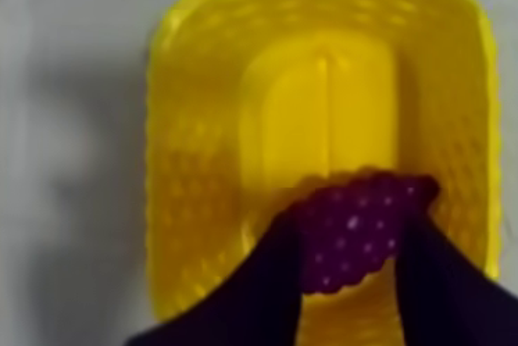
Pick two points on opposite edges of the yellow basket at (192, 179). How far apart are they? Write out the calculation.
True size: about 18.9 cm
Edges: (146, 140), (498, 121)
Size in pixels = sqrt((498 - 146)^2 + (140 - 121)^2) = 353 px
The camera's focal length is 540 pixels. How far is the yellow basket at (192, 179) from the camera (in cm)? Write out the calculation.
Depth = focal length * true size / size in pixels = 540 * 18.9 / 353 = 28.9 cm
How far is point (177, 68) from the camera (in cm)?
29.8
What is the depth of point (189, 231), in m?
0.31
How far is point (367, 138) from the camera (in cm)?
37.7
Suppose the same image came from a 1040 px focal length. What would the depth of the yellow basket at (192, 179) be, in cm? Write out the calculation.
Depth = focal length * true size / size in pixels = 1040 * 18.9 / 353 = 55.7 cm
